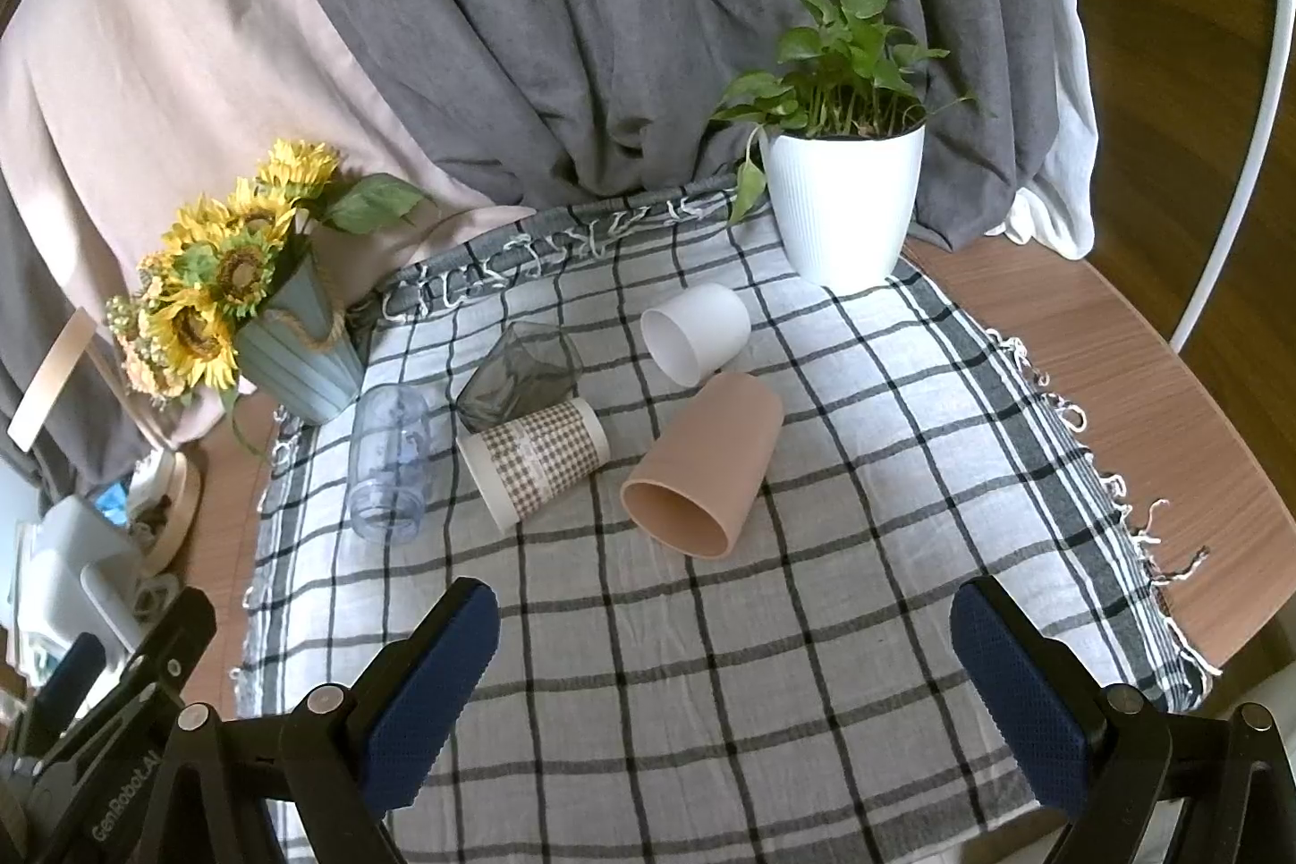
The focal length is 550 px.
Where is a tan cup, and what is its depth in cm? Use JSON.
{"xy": [693, 493], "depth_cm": 29.0}
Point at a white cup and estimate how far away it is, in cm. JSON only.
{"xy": [698, 331], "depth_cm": 38.9}
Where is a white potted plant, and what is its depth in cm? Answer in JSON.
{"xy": [842, 121], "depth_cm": 40.4}
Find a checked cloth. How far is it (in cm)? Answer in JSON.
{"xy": [678, 739], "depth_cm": 27.1}
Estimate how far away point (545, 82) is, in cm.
43.1
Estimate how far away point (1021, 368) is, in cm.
39.7
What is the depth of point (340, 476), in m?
0.42
